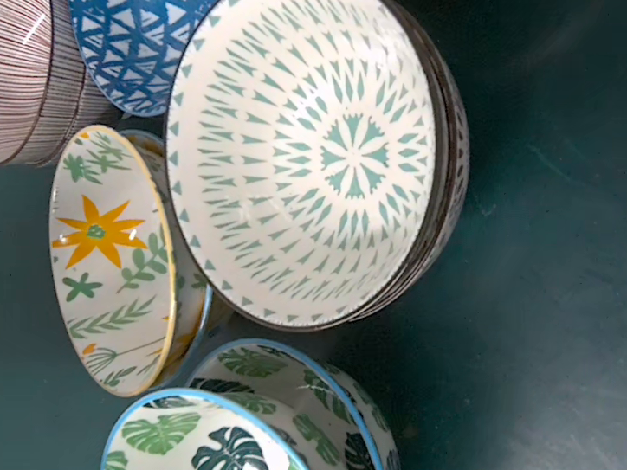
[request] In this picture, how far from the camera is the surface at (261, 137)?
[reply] 10.1 inches
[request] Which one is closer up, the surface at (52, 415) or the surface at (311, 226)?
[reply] the surface at (311, 226)
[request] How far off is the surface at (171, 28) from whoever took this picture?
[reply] 12.4 inches
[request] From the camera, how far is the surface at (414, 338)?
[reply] 10.3 inches
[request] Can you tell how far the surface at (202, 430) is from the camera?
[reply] 10.1 inches
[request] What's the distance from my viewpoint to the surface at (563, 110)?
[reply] 8.7 inches
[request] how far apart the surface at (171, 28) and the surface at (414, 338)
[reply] 7.7 inches
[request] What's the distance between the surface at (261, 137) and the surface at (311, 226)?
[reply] 1.7 inches
